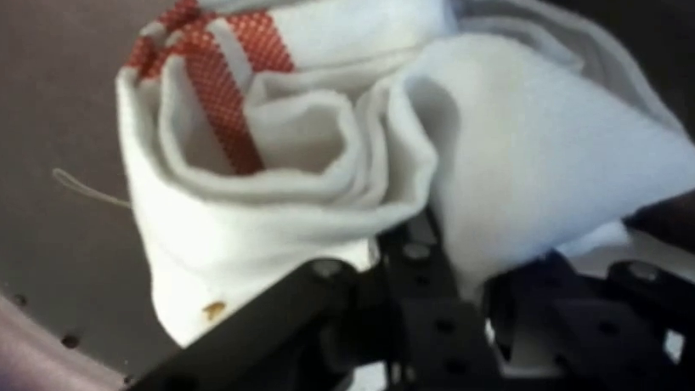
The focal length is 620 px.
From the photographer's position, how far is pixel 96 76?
179 millimetres

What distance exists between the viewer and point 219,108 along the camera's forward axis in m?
0.147

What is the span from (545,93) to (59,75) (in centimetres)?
13.6

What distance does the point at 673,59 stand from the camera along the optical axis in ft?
0.526

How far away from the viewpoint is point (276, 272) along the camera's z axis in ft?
0.475

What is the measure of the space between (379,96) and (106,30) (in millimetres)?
84

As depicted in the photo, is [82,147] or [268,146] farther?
[82,147]

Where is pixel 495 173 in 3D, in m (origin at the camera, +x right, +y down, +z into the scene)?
(0.032, -0.005, 0.136)

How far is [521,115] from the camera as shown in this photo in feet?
0.440

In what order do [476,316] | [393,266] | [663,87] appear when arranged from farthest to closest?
[663,87] → [393,266] → [476,316]

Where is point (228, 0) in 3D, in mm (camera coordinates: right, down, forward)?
(-30, -48, 150)

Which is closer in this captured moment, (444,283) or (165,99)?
(444,283)

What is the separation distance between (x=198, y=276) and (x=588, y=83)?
0.099 m

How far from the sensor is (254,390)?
9.3 cm

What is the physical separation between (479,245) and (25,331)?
0.193 m

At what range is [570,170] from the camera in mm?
135

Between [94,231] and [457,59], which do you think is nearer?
[457,59]

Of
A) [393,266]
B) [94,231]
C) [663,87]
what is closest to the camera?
[393,266]

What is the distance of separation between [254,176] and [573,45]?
8.3cm

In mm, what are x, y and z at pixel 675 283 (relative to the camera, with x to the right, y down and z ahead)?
(63, 17, 124)

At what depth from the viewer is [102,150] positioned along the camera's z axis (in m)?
0.194

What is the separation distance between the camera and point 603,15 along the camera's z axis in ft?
0.510

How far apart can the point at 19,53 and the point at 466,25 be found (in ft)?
0.420
